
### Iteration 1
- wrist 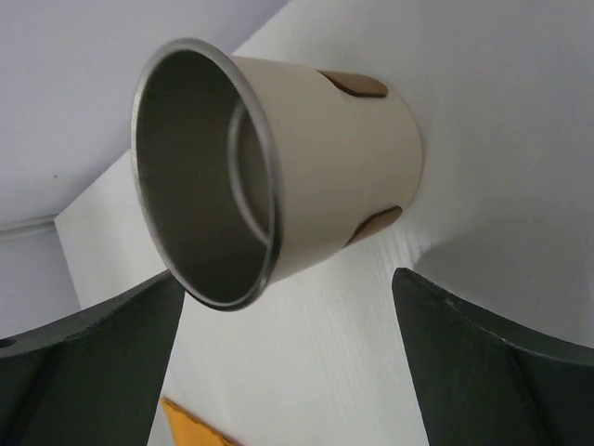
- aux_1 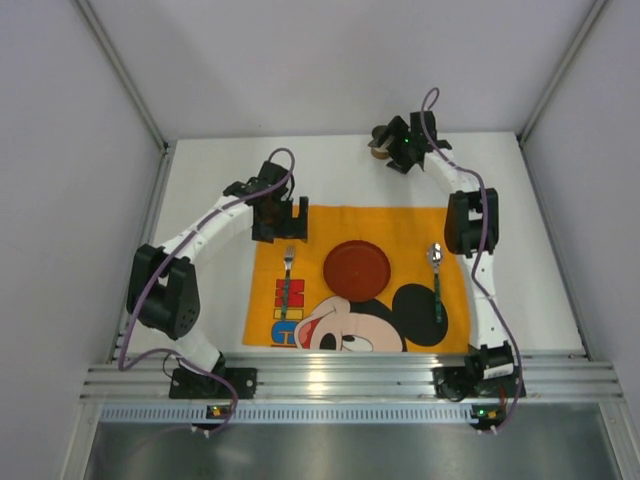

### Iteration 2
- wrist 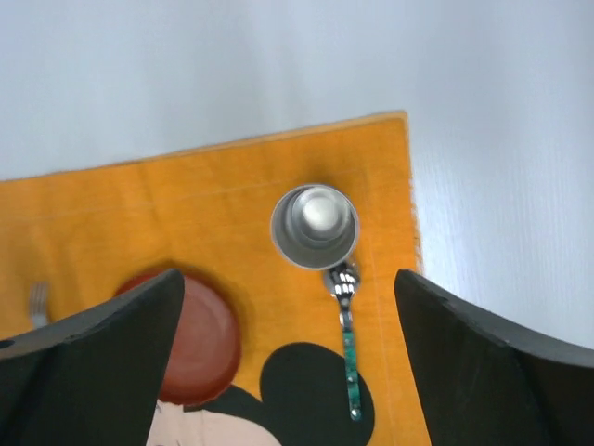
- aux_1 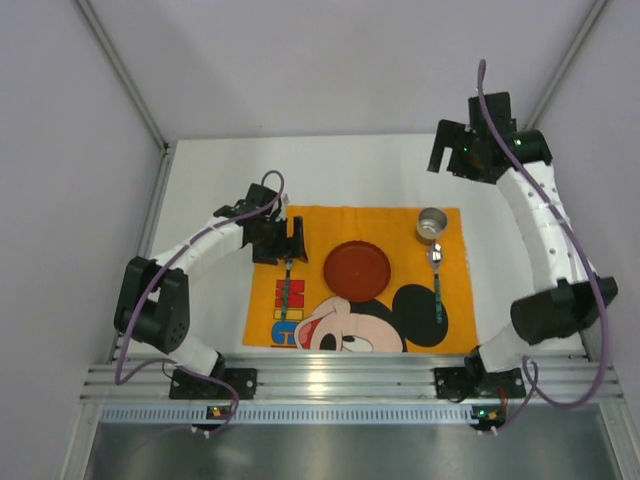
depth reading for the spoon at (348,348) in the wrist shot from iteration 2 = 414 mm
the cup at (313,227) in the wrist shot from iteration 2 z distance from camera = 384 mm
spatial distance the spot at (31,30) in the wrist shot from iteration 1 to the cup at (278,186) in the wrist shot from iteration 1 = 154 mm
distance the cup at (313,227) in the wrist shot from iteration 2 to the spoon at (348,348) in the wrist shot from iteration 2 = 148 mm
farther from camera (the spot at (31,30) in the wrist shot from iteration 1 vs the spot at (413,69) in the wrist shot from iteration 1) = The spot at (31,30) in the wrist shot from iteration 1
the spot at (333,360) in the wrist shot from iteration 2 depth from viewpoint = 425 mm
